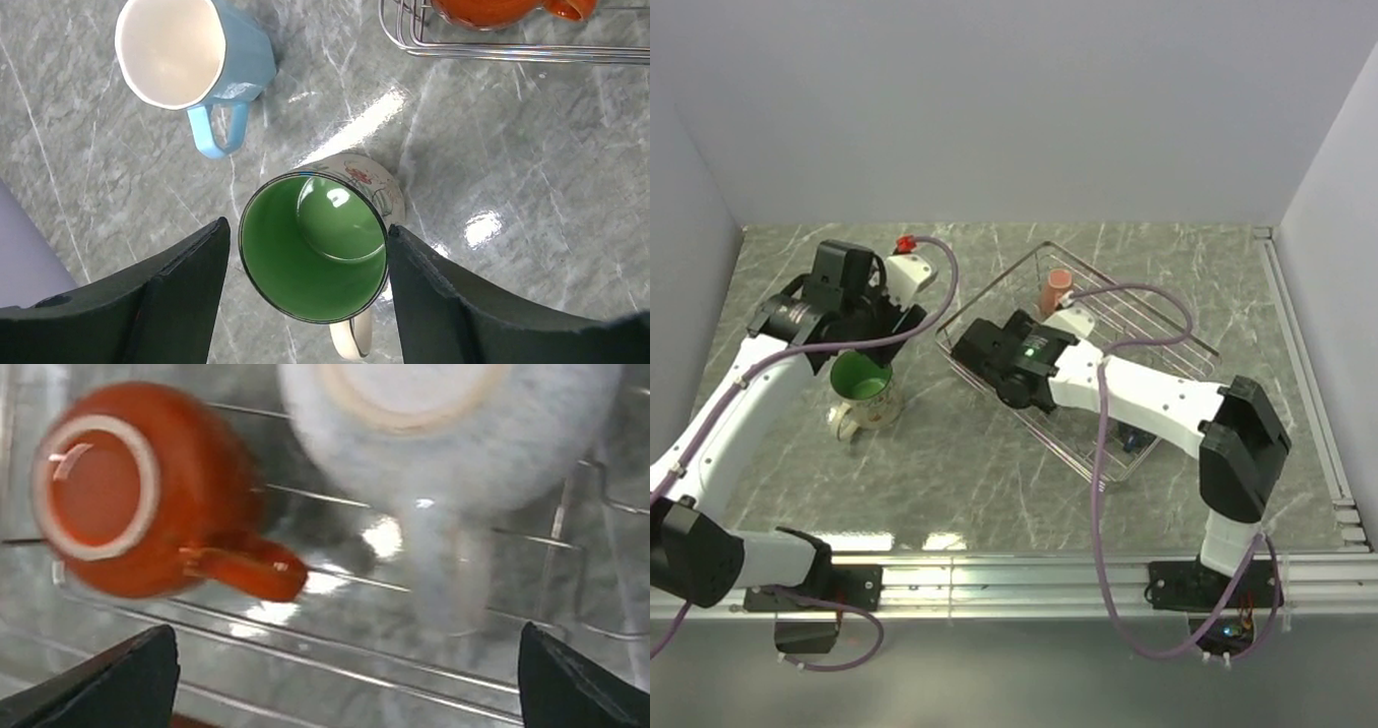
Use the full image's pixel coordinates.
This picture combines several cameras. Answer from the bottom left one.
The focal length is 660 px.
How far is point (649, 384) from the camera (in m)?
0.247
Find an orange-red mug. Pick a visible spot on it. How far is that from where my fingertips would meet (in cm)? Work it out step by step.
Where the fingertips would meet: pixel (343, 649), depth ≈ 14.9 cm
Orange-red mug: pixel (129, 488), depth ≈ 22.3 cm
Forward = object depth - fingertip depth = 22.3 - 14.9 = 7.4 cm
Right of the fingertips ≈ -7.5 cm
Down from the fingertips ≈ -4.5 cm
Distance = √(forward² + right² + down²) = √(7.4² + (-7.5)² + (-4.5)²) = 11.5 cm
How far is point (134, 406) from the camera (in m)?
0.225
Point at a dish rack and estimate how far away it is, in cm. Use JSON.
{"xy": [321, 722], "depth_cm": 30.5}
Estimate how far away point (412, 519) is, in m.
0.173
